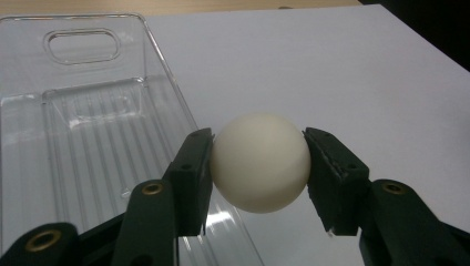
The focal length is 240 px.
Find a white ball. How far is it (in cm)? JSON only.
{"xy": [259, 156], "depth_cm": 7.0}
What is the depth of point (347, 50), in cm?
39.8
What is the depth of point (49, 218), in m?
0.17
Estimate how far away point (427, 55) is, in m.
0.45
